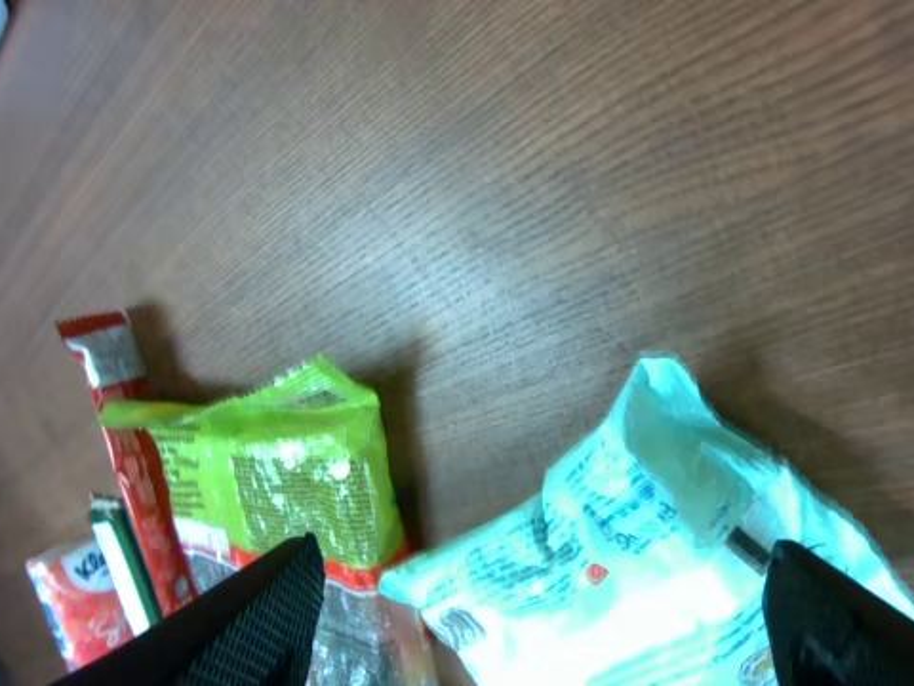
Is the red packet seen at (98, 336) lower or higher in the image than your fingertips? In the image, the red packet seen at (98, 336) appears higher than the fingertips.
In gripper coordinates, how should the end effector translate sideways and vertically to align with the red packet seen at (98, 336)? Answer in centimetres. Aligning the claw with the red packet seen at (98, 336) in the gripper's frame takes 19.1 centimetres left and 3.6 centimetres down.
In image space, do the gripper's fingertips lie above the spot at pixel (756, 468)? No.
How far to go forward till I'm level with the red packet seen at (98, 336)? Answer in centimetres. I'd say 16.6 centimetres.
